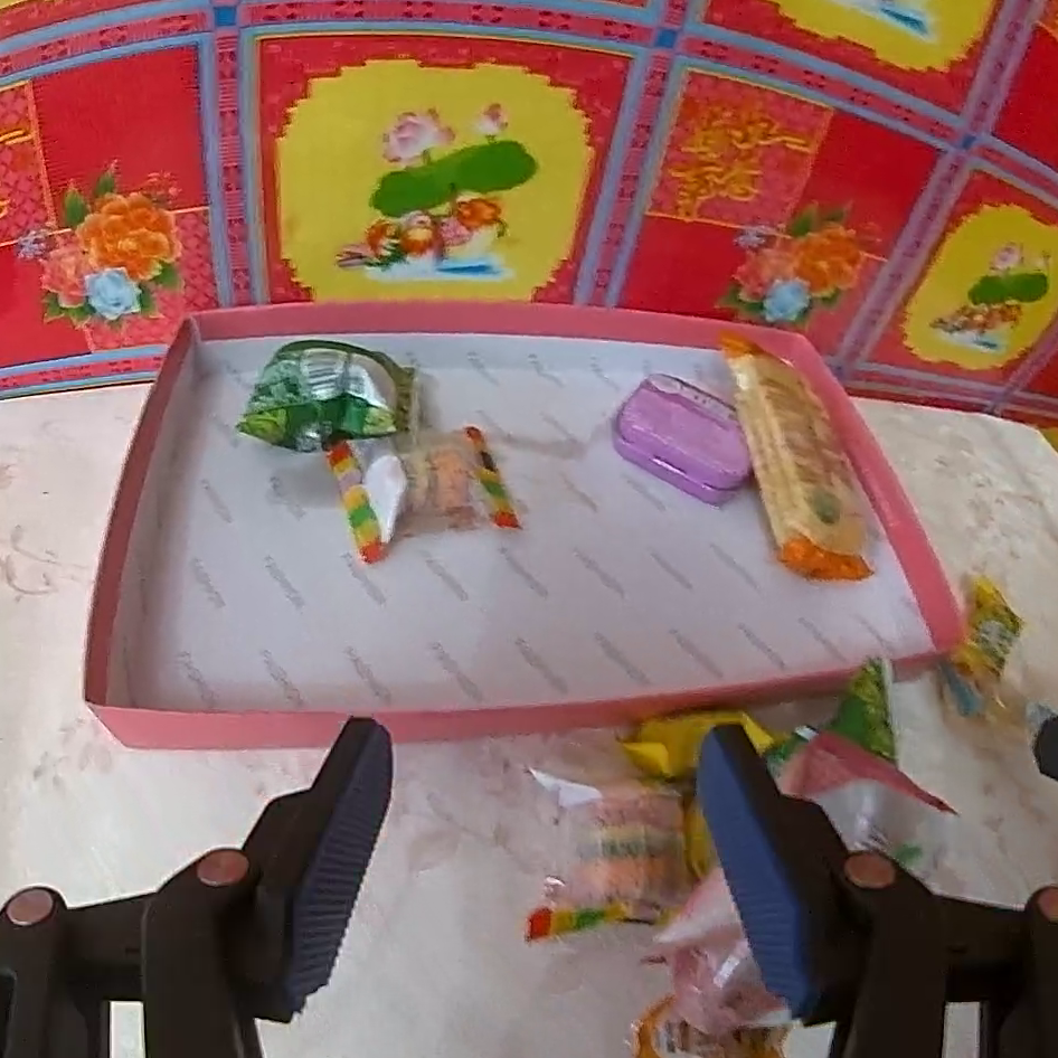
(1) Which side of the image, left or right, is nearer to the long orange-ended cracker pack? Answer in JSON.
Solution: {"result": "right"}
(2) If the long orange-ended cracker pack is struck on the side facing away from the green packet at (321, 397), which way does it get knocked from the camera's view, right or left? Answer in JSON.
Solution: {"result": "left"}
(3) Starting at the middle of the photo, does the path to the pink tray at (115, 565) head towards or away from the right border? Answer in JSON.
Solution: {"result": "away from"}
